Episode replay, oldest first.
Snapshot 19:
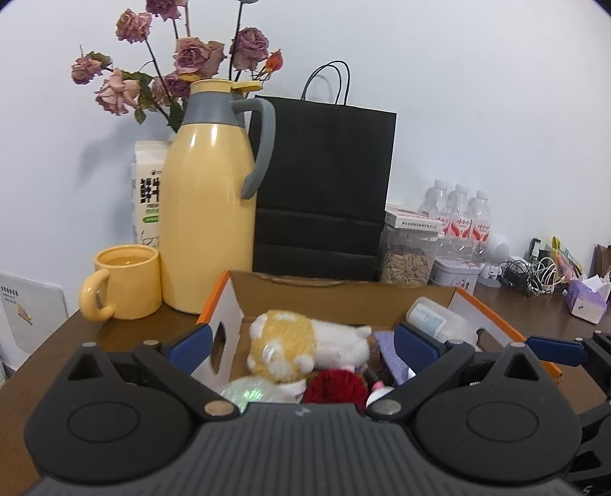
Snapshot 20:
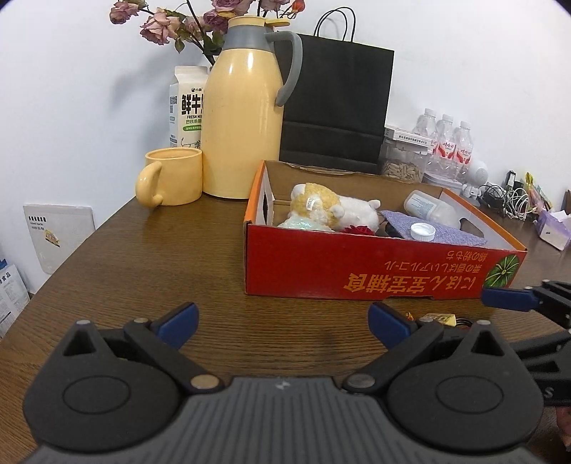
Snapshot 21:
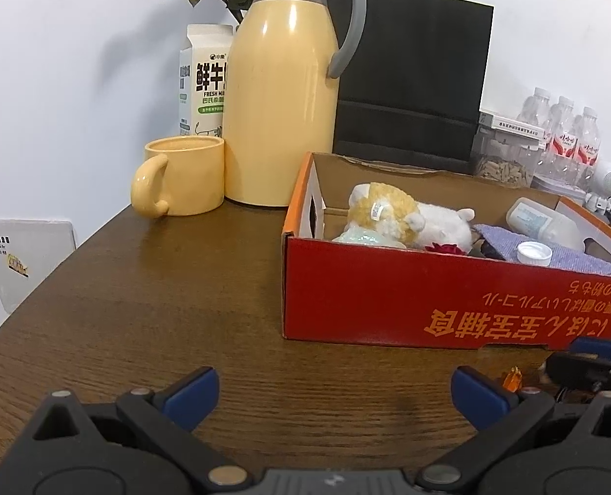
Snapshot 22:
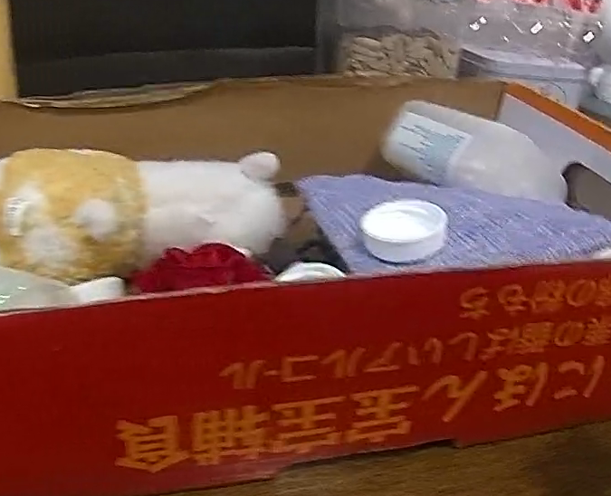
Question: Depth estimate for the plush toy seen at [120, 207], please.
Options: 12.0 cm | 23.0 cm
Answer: 23.0 cm

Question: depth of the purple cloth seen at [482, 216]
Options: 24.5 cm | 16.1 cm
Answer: 24.5 cm

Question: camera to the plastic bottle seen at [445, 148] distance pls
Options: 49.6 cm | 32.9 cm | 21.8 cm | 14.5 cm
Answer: 32.9 cm

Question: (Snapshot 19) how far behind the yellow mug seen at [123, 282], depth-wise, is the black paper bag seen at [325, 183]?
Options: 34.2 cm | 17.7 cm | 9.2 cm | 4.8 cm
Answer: 17.7 cm

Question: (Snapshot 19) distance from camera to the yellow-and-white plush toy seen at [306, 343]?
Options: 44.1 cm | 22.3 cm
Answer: 22.3 cm

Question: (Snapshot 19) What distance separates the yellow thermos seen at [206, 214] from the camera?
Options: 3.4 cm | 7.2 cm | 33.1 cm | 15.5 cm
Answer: 33.1 cm

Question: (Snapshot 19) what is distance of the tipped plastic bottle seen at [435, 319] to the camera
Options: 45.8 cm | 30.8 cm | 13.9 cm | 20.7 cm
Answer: 30.8 cm

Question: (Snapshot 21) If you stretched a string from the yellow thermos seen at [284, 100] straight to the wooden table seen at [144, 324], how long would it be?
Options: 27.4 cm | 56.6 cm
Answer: 27.4 cm

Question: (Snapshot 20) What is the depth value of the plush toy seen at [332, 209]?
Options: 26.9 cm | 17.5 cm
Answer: 26.9 cm

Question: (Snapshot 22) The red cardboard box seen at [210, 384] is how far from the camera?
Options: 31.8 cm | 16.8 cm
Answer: 16.8 cm

